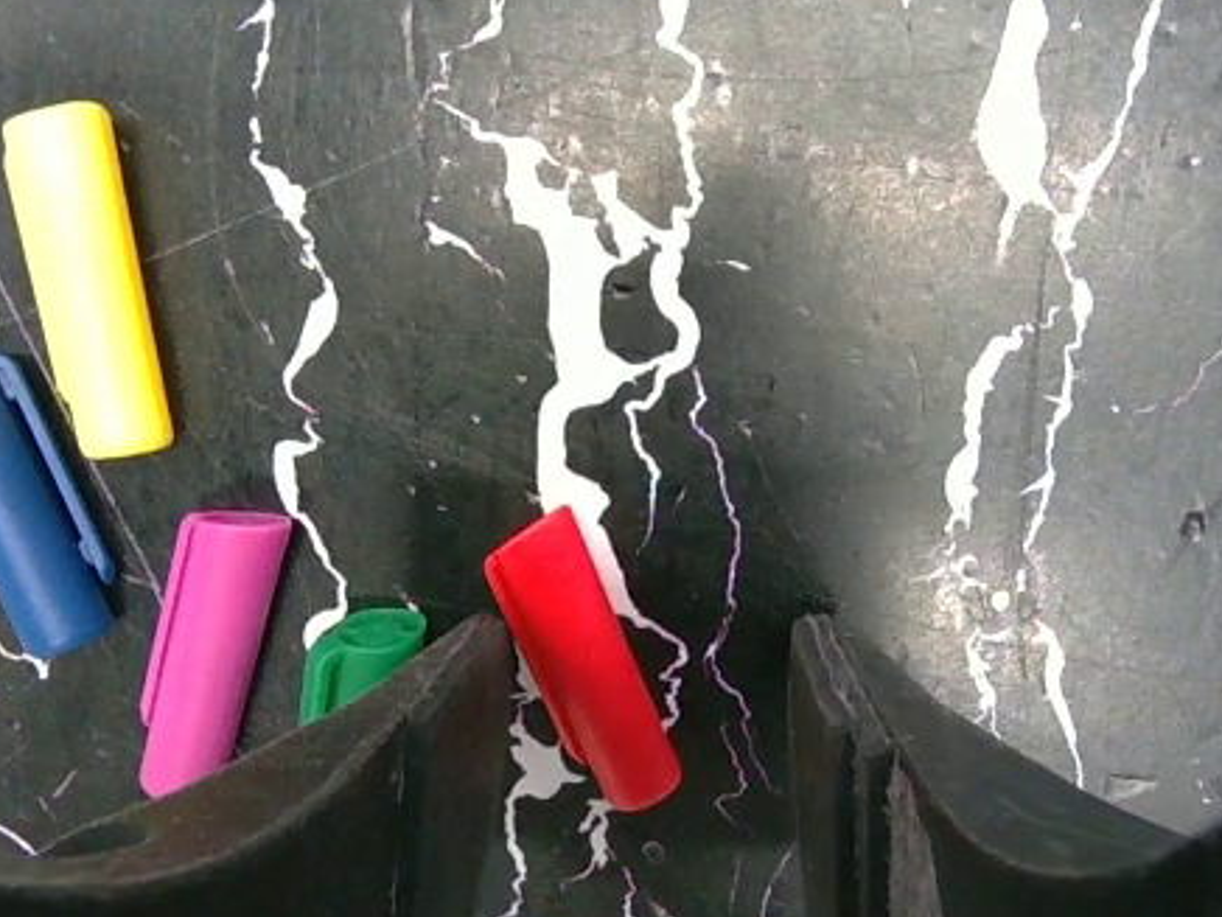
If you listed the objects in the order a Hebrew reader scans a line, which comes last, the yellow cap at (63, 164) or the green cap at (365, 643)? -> The yellow cap
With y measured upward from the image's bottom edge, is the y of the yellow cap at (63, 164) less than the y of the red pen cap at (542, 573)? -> No
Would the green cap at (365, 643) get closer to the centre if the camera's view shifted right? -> No
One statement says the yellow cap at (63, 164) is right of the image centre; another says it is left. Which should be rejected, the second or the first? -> The first
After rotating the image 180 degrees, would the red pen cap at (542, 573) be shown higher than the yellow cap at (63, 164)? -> Yes
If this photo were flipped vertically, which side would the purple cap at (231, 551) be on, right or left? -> Left
